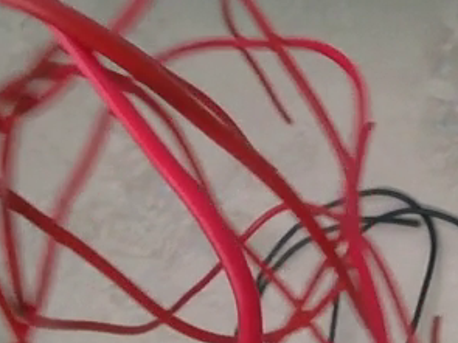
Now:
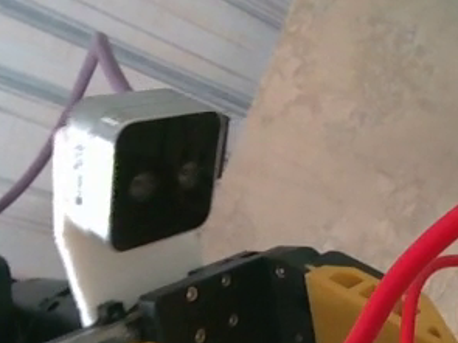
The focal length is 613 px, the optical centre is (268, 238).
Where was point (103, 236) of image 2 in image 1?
out of view
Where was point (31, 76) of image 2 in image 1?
out of view
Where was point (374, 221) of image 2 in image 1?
[105, 180]
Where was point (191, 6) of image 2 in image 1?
out of view
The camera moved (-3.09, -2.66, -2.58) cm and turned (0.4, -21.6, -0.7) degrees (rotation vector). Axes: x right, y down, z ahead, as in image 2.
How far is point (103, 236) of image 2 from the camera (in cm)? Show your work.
In image 1: out of view, so can't triangulate
Estimated depth ≈ 17.7 cm
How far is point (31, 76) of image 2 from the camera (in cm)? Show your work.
In image 1: out of view, so can't triangulate
Estimated depth ≈ 65.6 cm
